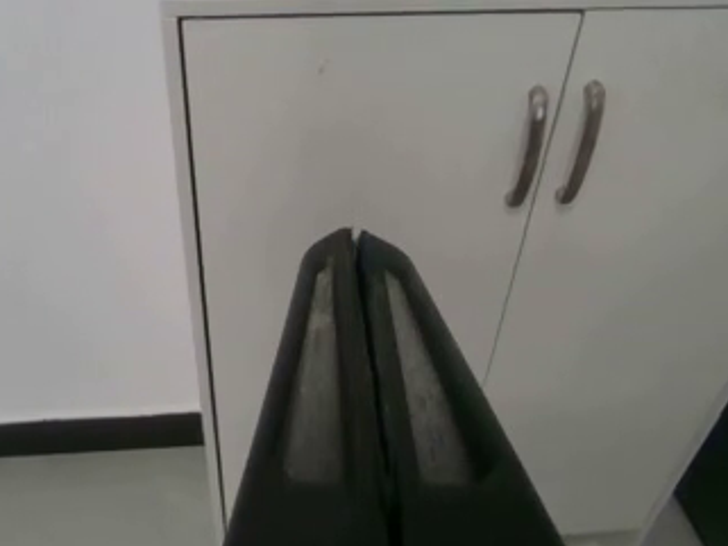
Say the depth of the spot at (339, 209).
Around 20.5 in.
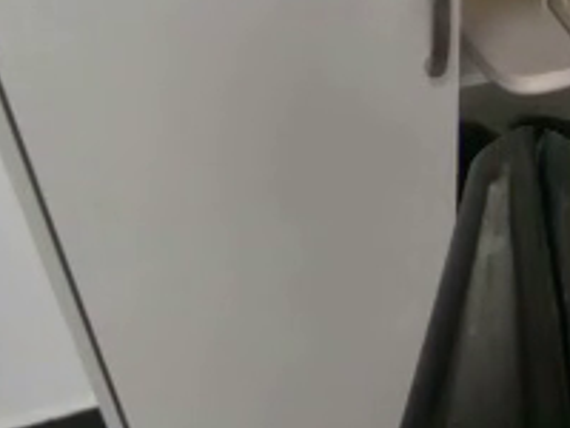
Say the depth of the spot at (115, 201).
Around 21.3 in.
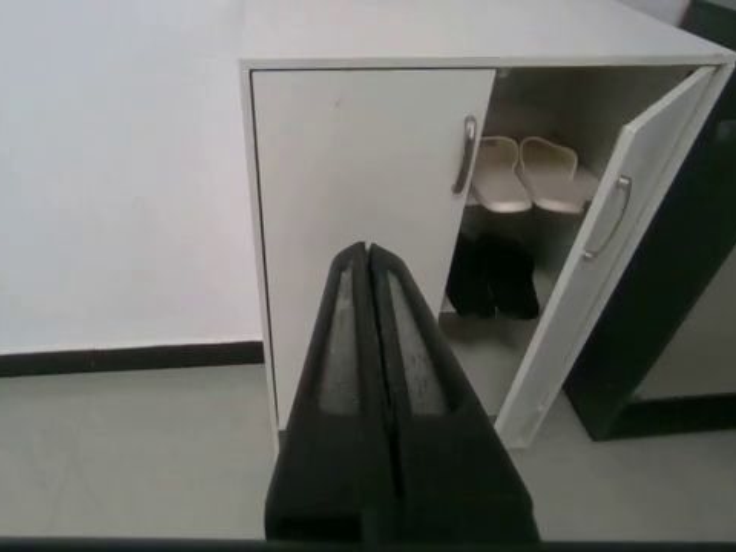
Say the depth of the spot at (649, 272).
Around 34.8 in.
